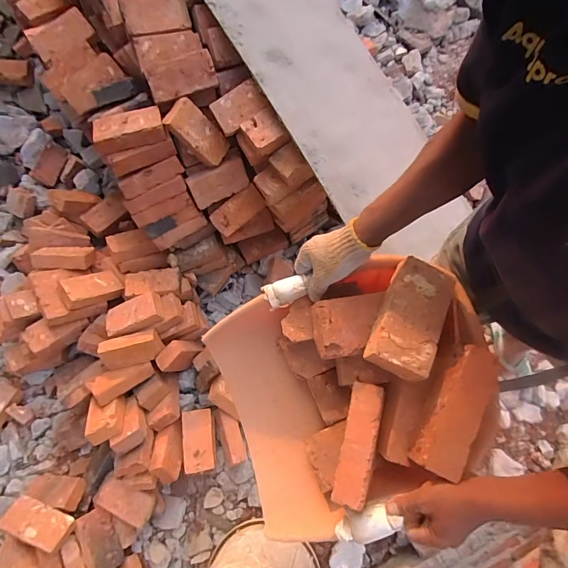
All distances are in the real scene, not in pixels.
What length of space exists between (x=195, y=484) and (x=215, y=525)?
0.12 metres

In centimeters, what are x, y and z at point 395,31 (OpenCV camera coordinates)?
(48.5, -110.2, 163.3)

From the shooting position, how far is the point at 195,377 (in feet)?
3.70

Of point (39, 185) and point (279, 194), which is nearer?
point (279, 194)

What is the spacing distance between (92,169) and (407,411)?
51.00 inches

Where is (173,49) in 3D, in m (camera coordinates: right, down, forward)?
(-0.255, -0.541, 0.864)

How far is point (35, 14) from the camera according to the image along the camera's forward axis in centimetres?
103.2

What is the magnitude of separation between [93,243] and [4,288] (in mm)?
288

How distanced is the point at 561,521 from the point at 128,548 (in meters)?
1.06

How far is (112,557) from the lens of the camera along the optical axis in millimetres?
935

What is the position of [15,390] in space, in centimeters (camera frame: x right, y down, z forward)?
(-79.4, 31.7, 110.9)

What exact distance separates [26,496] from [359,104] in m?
1.27

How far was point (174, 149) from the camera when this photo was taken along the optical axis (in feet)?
2.97

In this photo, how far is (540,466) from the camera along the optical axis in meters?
1.11

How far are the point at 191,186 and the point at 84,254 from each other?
1.371 ft

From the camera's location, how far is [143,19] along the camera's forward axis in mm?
839

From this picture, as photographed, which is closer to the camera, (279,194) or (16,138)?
(279,194)

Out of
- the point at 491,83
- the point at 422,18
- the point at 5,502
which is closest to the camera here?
the point at 491,83

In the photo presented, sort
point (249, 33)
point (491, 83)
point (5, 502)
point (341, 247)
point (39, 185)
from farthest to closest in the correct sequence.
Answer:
point (39, 185) → point (5, 502) → point (249, 33) → point (341, 247) → point (491, 83)

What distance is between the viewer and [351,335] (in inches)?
20.54

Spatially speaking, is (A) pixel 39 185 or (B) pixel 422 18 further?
(B) pixel 422 18

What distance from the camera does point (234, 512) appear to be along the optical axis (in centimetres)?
106.5

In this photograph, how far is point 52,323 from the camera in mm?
987
